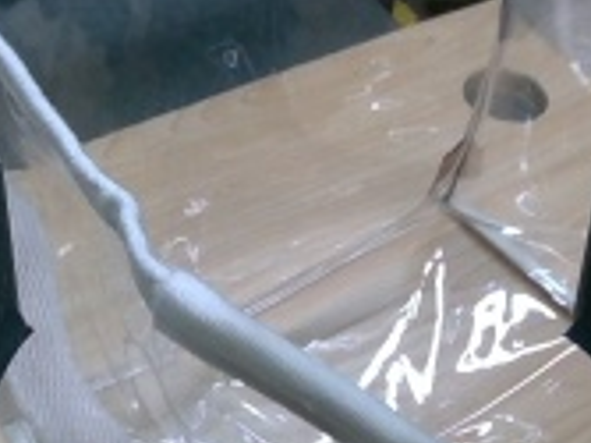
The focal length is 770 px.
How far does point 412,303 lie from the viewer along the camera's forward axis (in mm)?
374

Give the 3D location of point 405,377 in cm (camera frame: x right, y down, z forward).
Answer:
(4.9, 7.0, 34.5)

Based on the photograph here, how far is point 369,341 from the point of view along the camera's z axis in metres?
0.357

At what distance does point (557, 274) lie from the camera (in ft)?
1.269

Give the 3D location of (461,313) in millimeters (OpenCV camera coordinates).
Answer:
(79, 44, 371)

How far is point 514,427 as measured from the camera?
331 millimetres

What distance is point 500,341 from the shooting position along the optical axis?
36.0cm

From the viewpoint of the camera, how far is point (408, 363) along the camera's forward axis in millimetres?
350

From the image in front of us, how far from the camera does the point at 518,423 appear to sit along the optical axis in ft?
1.092

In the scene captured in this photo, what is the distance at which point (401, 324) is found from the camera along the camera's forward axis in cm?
36.5

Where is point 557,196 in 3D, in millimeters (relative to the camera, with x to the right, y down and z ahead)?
(141, -13, 423)

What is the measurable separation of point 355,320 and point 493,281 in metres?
0.074

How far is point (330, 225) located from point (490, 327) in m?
0.095

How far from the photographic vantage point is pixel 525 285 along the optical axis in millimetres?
383
